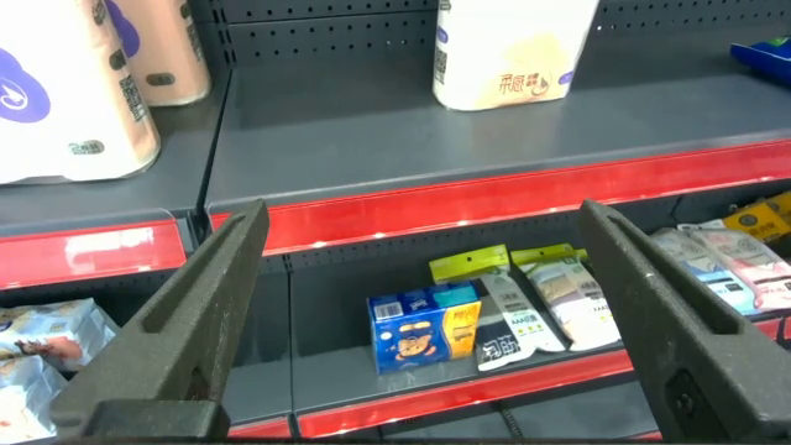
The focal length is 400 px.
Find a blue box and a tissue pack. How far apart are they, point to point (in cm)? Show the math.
Blue box: at (424, 330), depth ≈ 59.9 cm
Tissue pack: at (509, 50), depth ≈ 39.9 cm
Gap across the image ≈ 34.0 cm
Depth gap = 59.9 − 39.9 = 20.0 cm
Total distance = √(gap across the image² + depth gap²) = √(34.0² + 20.0²) = 39.4 cm
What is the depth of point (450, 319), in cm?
59.4
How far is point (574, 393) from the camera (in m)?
1.018
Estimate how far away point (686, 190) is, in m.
0.389
